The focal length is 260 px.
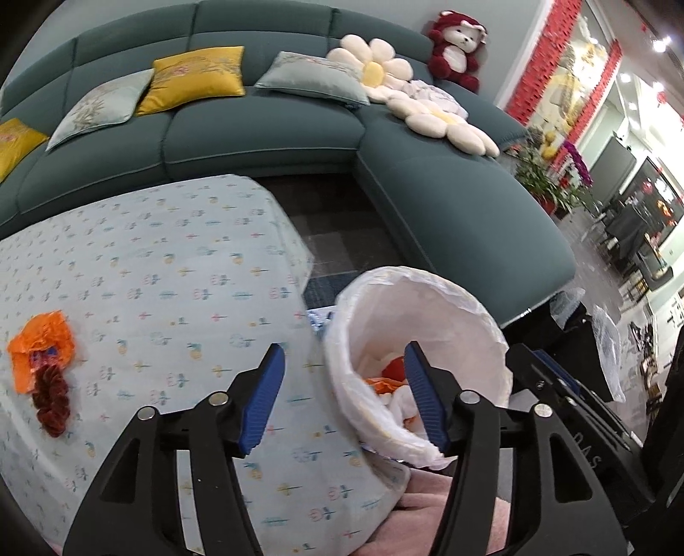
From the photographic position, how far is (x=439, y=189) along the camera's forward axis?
2.130 ft

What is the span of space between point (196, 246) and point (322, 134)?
2.197ft

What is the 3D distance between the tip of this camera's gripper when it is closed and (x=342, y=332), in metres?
0.127

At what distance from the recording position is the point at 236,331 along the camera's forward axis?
0.880 feet

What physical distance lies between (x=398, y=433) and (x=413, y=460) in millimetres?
34

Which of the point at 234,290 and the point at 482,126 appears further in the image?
the point at 482,126

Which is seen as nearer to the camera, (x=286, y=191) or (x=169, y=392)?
(x=169, y=392)

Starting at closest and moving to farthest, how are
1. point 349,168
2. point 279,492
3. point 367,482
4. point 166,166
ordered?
point 279,492 < point 367,482 < point 166,166 < point 349,168

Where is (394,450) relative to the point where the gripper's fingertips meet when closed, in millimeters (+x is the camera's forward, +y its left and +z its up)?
(79, -50, -129)

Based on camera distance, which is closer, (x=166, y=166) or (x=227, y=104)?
(x=166, y=166)

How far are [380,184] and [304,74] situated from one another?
0.531 meters

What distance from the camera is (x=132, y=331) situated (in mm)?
229

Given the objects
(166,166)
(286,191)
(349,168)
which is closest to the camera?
(166,166)

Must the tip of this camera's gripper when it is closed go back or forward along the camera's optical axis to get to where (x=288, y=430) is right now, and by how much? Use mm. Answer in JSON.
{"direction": "forward", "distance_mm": 91}

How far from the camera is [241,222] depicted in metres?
0.363

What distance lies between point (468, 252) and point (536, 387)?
0.496 metres

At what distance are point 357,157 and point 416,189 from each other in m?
0.314

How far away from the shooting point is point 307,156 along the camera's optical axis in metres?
0.840

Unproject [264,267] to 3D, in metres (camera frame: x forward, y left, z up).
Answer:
(0.326, 0.100, 0.014)

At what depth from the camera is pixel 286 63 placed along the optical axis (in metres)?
0.773

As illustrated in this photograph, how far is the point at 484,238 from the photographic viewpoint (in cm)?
57.5

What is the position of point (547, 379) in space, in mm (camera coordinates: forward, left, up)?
(109, -118, -58)

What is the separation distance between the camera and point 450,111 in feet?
3.648

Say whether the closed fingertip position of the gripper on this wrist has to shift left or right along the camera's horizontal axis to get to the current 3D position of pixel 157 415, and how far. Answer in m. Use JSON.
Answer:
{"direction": "left", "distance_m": 0.059}

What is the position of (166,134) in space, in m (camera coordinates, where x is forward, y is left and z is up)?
(0.601, 0.555, 0.455)

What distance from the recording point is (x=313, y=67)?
2.517 feet

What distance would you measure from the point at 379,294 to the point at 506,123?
1427mm
